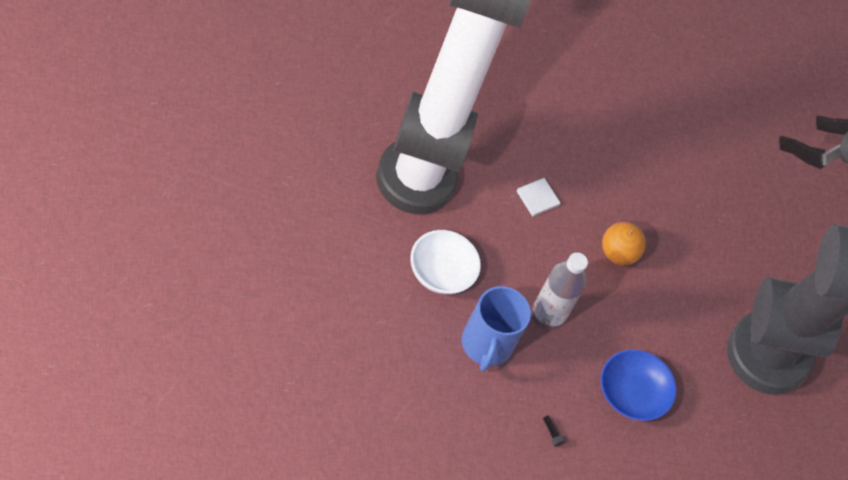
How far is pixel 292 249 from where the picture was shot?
4159 mm

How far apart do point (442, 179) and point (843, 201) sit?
722 mm

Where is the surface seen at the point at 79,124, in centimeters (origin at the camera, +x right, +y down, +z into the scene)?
(-56.1, -18.8, 418.6)

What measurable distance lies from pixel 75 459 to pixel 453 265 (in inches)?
28.12

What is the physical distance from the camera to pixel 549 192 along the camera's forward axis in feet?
14.131

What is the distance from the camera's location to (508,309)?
162.46 inches

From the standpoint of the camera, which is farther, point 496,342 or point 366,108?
point 366,108

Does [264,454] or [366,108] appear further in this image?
[366,108]

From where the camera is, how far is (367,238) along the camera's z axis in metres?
4.199

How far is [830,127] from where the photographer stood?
433.2cm

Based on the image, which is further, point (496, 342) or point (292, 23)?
point (292, 23)

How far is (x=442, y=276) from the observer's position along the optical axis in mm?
4190

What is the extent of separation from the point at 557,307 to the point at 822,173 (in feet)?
2.052

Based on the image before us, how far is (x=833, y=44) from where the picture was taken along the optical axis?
15.088ft

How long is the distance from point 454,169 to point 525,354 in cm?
32.1

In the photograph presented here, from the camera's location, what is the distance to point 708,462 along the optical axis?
4.134 m

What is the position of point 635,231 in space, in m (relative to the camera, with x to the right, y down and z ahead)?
(0.349, -0.014, 4.239)
